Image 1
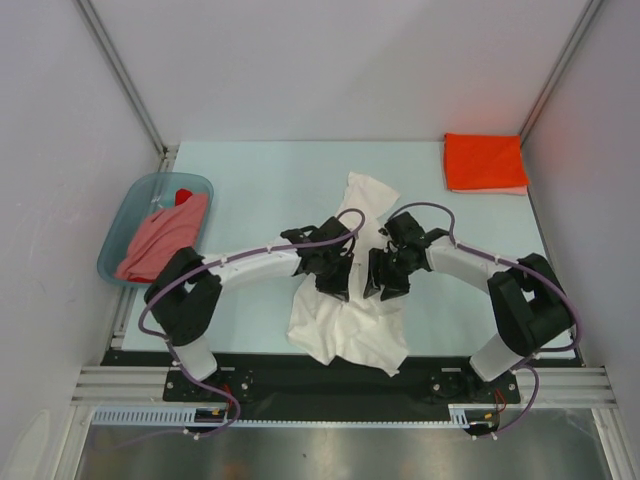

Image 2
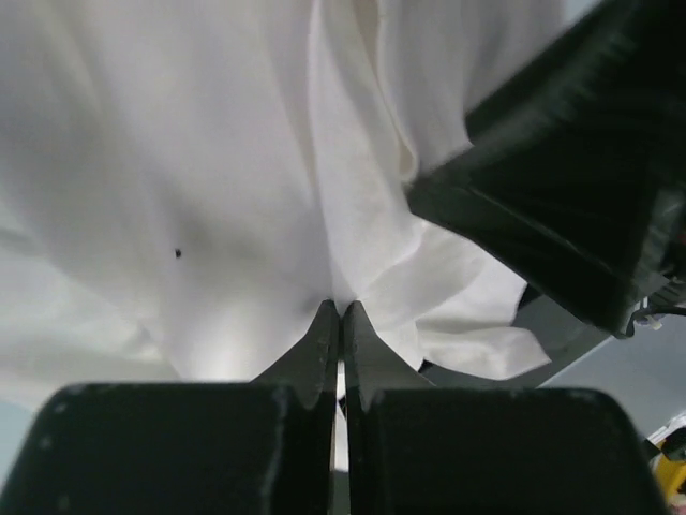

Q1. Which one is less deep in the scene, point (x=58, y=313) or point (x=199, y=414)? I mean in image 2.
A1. Point (x=199, y=414).

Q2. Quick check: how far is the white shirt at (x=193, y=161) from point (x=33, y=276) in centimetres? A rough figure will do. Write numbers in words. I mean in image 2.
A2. Seven centimetres.

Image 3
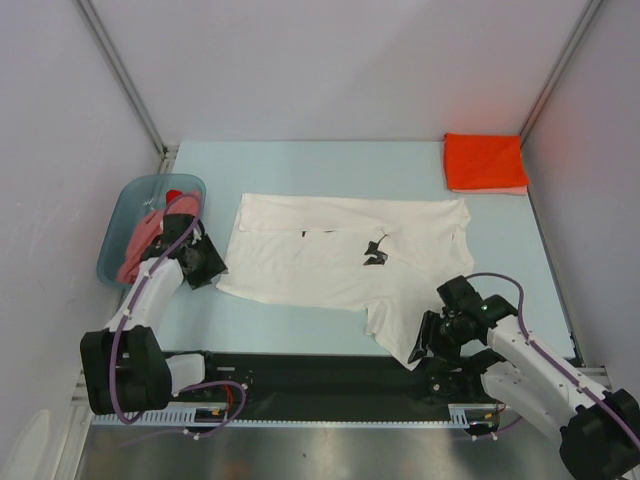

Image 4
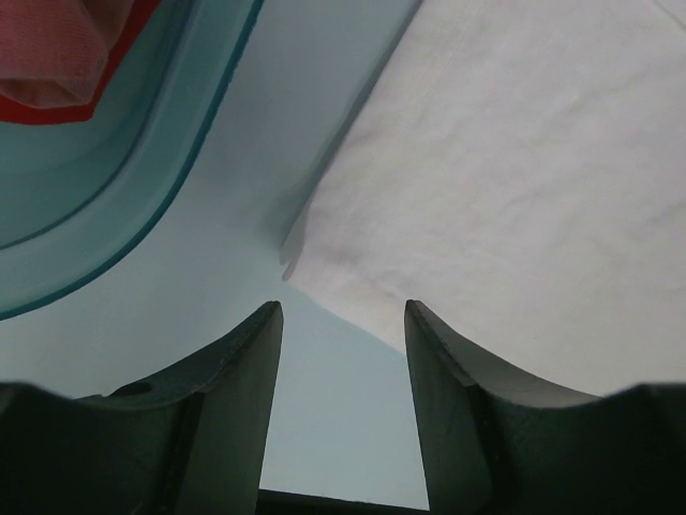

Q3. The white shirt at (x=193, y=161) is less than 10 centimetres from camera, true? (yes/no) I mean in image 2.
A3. No.

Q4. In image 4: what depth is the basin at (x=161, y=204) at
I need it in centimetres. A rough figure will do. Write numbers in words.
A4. Seventeen centimetres.

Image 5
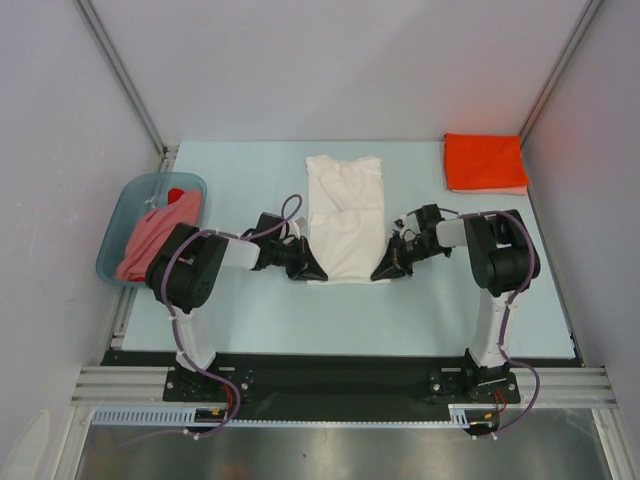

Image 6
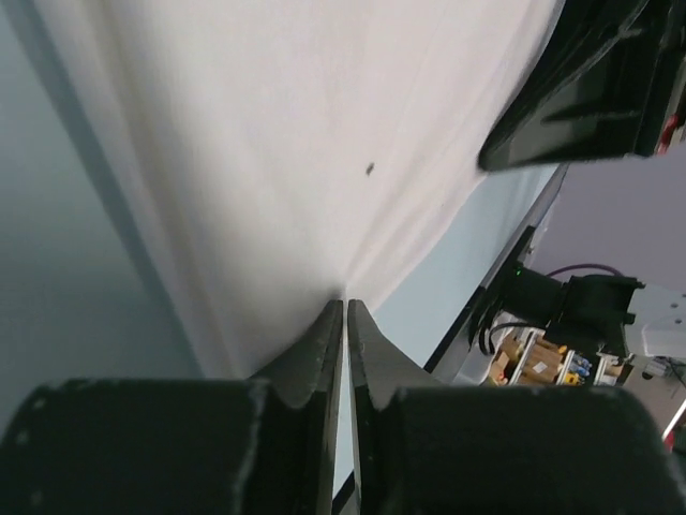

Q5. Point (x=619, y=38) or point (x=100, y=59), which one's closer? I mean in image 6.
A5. Point (x=100, y=59).

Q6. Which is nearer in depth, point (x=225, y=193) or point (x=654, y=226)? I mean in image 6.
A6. Point (x=225, y=193).

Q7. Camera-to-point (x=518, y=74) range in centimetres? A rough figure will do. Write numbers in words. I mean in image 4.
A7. Eighteen centimetres.

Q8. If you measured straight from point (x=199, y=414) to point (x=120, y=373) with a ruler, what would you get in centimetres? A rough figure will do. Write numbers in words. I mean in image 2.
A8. Eighteen centimetres.

